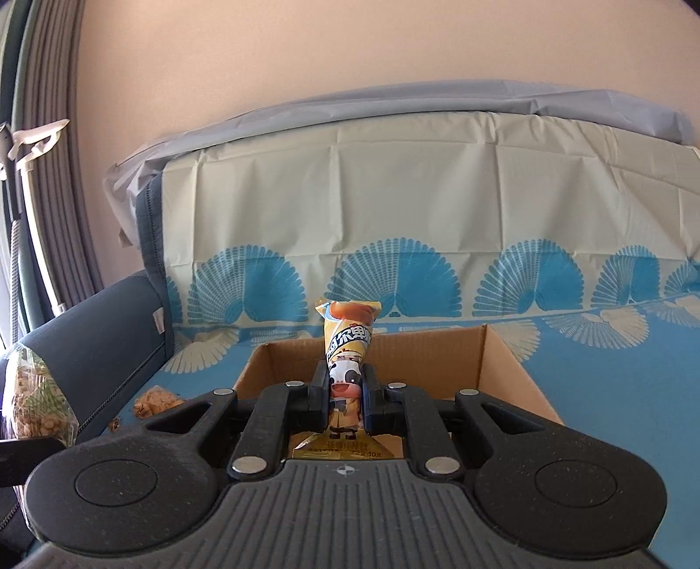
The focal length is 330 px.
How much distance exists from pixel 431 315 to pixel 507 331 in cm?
15.6

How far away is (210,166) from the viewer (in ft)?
2.031

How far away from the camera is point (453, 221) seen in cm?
59.1

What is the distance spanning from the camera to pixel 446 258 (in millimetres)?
602

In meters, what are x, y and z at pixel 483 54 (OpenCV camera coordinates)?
(0.350, -0.609, 0.619)

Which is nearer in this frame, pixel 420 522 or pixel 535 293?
pixel 420 522

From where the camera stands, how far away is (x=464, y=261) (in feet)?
1.973

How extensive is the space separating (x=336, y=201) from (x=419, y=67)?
0.432m

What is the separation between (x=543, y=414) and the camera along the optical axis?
0.727ft

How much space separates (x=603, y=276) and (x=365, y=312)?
0.708 meters

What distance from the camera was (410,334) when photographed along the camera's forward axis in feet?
1.209

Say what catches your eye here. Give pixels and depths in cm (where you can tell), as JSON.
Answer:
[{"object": "cereal bag", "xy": [35, 403]}, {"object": "open cardboard box", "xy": [503, 368], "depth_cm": 31.2}, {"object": "cartoon cow", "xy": [345, 376], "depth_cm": 12.0}]

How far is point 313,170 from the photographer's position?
1.971 feet

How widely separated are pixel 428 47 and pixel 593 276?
675 millimetres

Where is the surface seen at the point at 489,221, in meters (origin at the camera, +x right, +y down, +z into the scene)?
(0.280, -0.140, 0.586)

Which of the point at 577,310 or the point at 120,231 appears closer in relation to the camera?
the point at 577,310

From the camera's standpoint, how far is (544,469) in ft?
0.160

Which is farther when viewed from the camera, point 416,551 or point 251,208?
point 251,208
